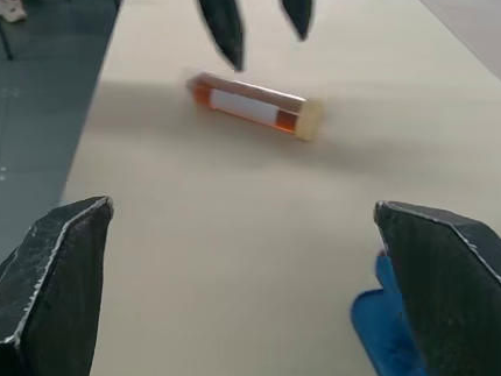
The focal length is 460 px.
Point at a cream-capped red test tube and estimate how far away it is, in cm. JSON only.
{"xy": [294, 115], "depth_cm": 33.0}
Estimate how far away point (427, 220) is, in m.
0.082
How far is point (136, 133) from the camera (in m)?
0.341
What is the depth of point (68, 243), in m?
0.072
